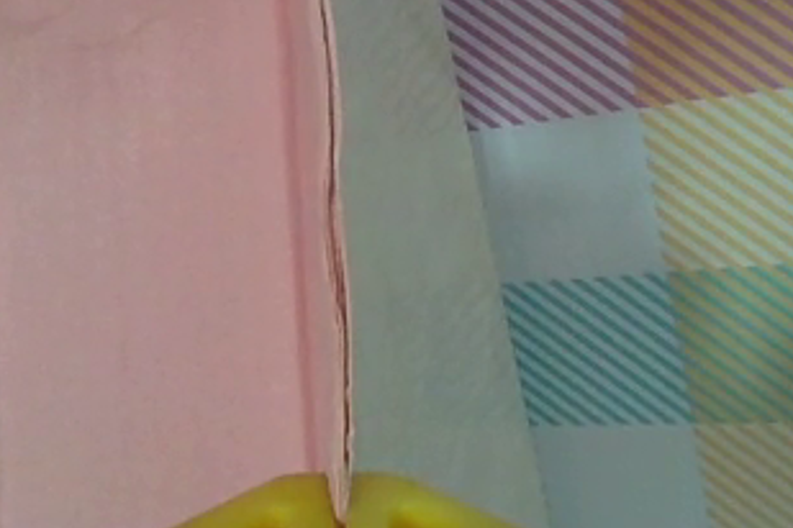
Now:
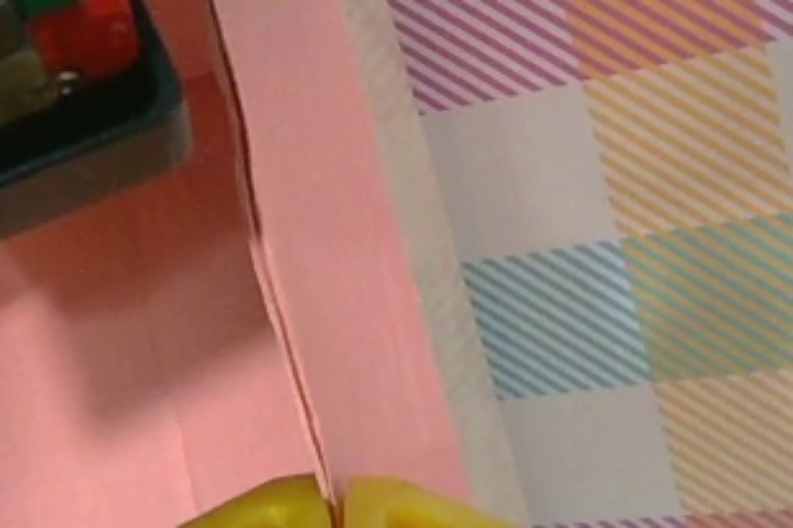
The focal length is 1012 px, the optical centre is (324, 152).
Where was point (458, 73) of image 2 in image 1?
[512, 90]
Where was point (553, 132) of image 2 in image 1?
[605, 158]
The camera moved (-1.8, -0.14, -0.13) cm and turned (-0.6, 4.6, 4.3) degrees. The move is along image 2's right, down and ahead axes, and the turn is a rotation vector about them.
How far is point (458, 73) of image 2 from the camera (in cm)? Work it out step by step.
In image 1: (512, 90)
Lens distortion: small
Without the rotation = (512, 90) rotated by (0.6, -4.6, -4.3) degrees = (424, 69)
Parallax in x = 424 - 458 = -34 px
Pixels from centre = 424 - 324 = 100 px
Depth = (focal length * move right - pixels from centre * move ahead) / parallax = (1012 * (-1.8) - 100 * (-0.13)) / (-34) = (-1821.6 - (-13)) / (-34) = -1808.6 / (-34) = 53.2 cm
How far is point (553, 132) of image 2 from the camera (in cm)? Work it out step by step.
In image 1: (605, 158)
Lens distortion: small
Without the rotation = (605, 158) rotated by (0.6, -4.6, -4.3) degrees = (519, 130)
Parallax in x = 519 - 553 = -34 px
Pixels from centre = 519 - 324 = 195 px
Depth = (focal length * move right - pixels from centre * move ahead) / parallax = (1012 * (-1.8) - 195 * (-0.13)) / (-34) = (-1821.6 - (-25.35)) / (-34) = -1796.25 / (-34) = 52.8 cm
